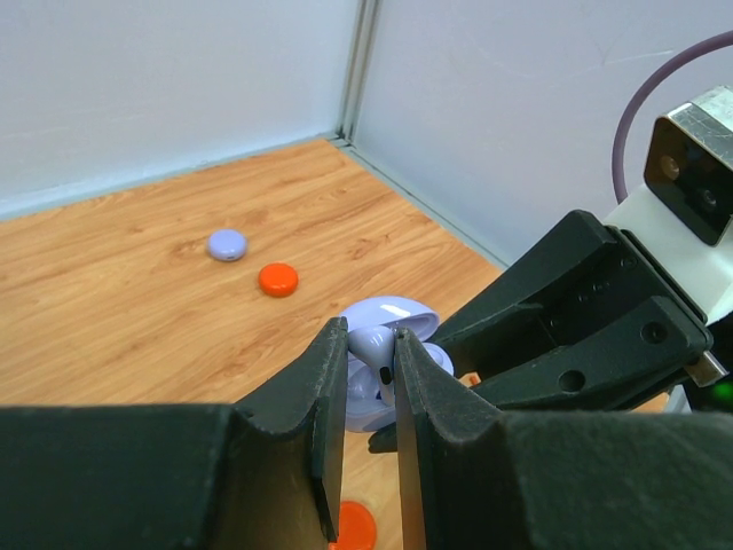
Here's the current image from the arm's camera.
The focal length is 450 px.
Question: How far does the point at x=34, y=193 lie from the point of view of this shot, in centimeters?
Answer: 58.4 centimeters

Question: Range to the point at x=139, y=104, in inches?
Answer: 24.1 inches

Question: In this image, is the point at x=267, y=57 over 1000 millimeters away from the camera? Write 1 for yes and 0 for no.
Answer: 0

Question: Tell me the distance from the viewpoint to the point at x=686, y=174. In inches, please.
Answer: 6.3 inches

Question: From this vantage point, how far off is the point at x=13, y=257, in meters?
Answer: 0.512 meters

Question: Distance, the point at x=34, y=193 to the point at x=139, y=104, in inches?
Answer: 7.1 inches

